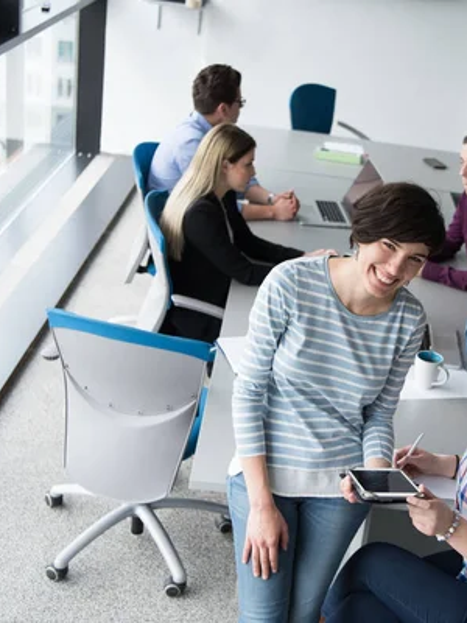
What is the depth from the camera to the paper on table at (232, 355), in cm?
291.2
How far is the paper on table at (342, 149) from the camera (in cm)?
530.9
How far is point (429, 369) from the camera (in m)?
2.934
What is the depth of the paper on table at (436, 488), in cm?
245.7
